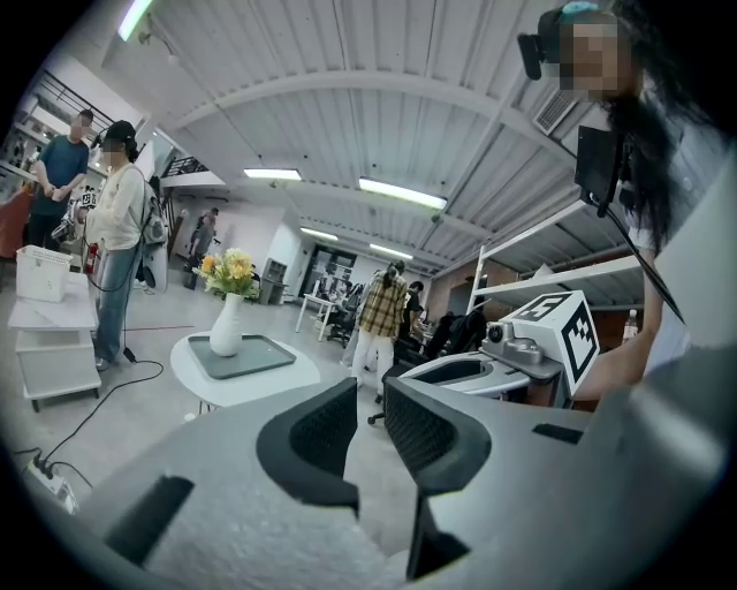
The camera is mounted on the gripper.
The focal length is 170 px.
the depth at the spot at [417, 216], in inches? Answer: 118.4 in
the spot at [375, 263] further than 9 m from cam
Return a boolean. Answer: False
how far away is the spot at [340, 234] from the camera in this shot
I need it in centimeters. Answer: 494.0 cm
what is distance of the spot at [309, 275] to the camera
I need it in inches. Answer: 197.6 in
